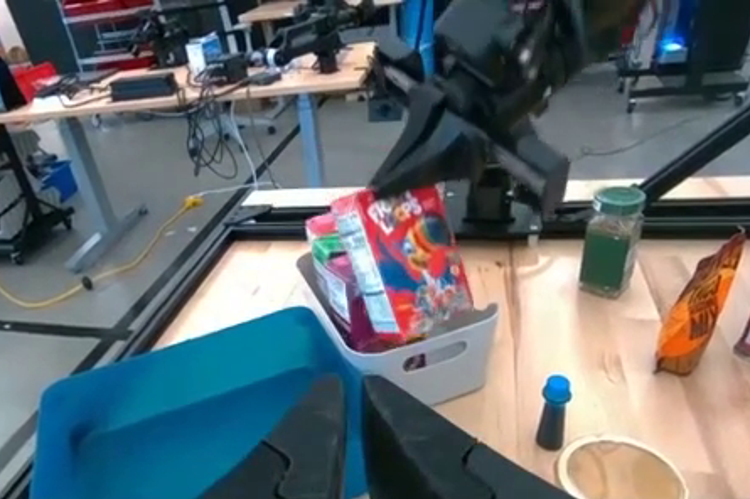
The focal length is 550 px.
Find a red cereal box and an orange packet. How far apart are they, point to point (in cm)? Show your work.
Red cereal box: at (396, 236), depth ≈ 42.7 cm
Orange packet: at (690, 326), depth ≈ 44.5 cm
Difference across the image ≈ 25.5 cm
Depth difference = 44.5 − 42.7 = 1.8 cm
Distance = √(difference across the image² + depth difference²) = √(25.5² + 1.8²) = 25.6 cm
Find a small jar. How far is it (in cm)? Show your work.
Pixel: (614, 228)
Edge pixels: (600, 296), (622, 188)
Size in the image = √((622 − 600)² + (296 − 188)²) = 110 px
True size ≈ 11.3 cm
Distance = focal length × true size / size in the image = 550 × 11.3 / 110 = 56.5 cm
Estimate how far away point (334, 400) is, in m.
0.092
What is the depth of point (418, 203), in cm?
42.8
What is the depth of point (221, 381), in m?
0.540
